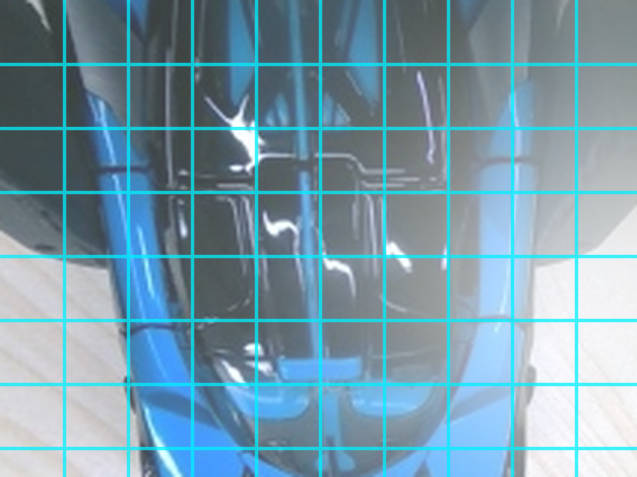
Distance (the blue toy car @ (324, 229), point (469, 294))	2 cm
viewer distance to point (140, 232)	8 cm
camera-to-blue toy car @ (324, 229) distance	7 cm
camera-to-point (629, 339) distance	12 cm
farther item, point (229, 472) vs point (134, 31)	point (229, 472)
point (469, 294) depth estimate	8 cm
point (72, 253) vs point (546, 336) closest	point (72, 253)
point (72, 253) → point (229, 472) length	4 cm
